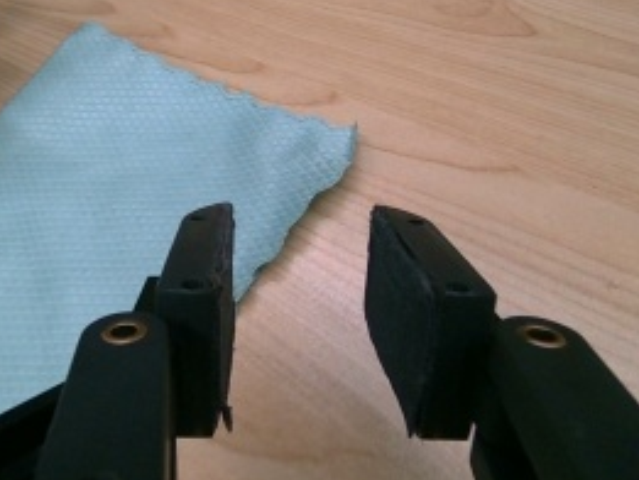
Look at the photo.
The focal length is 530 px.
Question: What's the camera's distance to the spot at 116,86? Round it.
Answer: 20 cm

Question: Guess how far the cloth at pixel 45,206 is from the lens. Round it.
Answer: 17 cm

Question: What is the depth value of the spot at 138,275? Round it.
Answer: 16 cm

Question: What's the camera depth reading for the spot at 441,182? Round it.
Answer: 17 cm

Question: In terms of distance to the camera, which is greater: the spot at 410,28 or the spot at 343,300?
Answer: the spot at 410,28

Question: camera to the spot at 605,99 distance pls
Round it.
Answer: 18 cm

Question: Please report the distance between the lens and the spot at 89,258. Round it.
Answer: 16 cm

